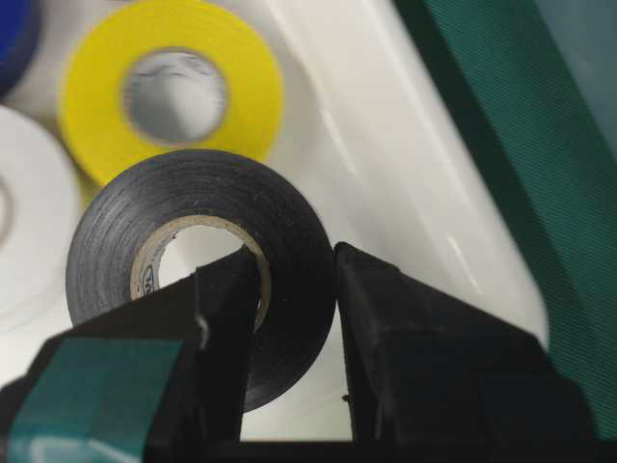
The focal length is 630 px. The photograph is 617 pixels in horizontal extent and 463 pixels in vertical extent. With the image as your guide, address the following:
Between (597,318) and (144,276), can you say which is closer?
(144,276)

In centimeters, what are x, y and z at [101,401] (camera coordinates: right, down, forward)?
(-2.5, 2.0, 7.8)

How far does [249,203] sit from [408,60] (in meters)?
0.103

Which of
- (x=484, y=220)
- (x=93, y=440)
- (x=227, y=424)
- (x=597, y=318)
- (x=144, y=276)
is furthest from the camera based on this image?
(x=597, y=318)

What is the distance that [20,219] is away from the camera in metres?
0.202

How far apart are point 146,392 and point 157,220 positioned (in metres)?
0.064

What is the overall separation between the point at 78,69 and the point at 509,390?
7.26 inches

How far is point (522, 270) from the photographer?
0.208 m

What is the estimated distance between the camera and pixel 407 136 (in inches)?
8.64

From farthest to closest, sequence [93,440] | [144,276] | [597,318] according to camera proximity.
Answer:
[597,318]
[144,276]
[93,440]

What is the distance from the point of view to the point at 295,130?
0.241m

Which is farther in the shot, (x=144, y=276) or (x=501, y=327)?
(x=144, y=276)

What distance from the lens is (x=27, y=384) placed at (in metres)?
0.079

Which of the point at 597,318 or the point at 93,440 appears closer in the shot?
the point at 93,440

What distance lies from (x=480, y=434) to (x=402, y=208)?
15.9 cm

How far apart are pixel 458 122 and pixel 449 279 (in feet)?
0.225

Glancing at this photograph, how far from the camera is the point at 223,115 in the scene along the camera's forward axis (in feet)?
0.712

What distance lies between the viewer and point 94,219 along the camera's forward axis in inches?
5.45

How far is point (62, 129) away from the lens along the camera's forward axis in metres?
0.228

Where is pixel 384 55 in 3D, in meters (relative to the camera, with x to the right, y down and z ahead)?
(0.027, -0.064, 0.215)

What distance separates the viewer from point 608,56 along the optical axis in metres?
0.267

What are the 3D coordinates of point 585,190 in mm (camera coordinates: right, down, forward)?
(115, -21, 255)

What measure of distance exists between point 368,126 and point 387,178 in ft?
0.067
